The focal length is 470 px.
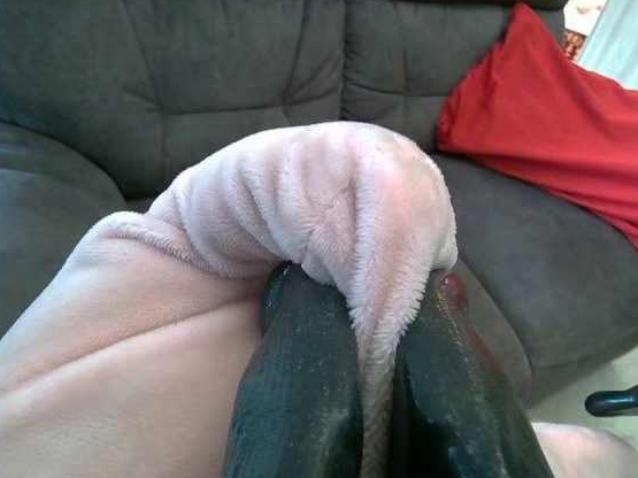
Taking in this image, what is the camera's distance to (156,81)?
69.2cm

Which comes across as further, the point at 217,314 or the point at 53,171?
the point at 53,171

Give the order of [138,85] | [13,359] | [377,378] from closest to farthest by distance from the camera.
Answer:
1. [377,378]
2. [13,359]
3. [138,85]

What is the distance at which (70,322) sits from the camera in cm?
9.9

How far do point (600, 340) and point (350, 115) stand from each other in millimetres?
616

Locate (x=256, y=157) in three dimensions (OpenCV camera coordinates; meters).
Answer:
(-0.012, -0.016, 0.089)

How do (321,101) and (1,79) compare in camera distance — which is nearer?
(1,79)

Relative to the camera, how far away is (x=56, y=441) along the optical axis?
0.270 feet

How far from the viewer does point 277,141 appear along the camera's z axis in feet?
0.295

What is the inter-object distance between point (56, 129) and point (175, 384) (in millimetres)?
663

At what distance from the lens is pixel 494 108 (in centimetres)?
97.7

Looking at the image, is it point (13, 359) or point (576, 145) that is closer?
point (13, 359)

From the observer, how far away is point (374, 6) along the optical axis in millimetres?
891

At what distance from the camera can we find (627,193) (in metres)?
0.881

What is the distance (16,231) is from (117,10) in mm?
372

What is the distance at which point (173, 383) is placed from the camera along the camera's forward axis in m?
0.092

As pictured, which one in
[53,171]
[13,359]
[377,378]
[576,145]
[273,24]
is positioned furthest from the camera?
[576,145]

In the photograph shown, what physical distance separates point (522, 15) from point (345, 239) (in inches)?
46.87

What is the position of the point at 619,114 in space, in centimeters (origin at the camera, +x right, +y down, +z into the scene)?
(61.9, -25.8, 94.5)

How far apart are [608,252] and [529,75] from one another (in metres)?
0.420

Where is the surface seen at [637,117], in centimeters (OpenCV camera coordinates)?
(64.7, -24.7, 93.0)

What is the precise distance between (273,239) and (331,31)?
867mm

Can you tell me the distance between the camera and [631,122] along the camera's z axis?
3.036ft
